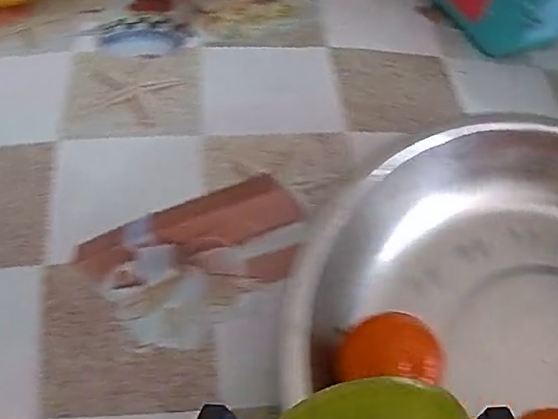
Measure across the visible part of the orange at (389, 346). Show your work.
Physical span: about 3.3 cm
Edges: (340, 345), (441, 348)
Span in the image = sqrt((441 - 340)^2 + (348 - 345)^2) = 101 px
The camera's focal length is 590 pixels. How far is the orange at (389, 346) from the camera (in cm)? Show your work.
Depth = focal length * physical span / span in the image = 590 * 3.3 / 101 = 19.3 cm
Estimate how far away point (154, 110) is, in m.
0.253
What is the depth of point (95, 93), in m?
0.251
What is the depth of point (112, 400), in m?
0.189
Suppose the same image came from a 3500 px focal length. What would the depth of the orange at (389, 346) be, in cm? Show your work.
Depth = focal length * physical span / span in the image = 3500 * 3.3 / 101 = 114.4 cm
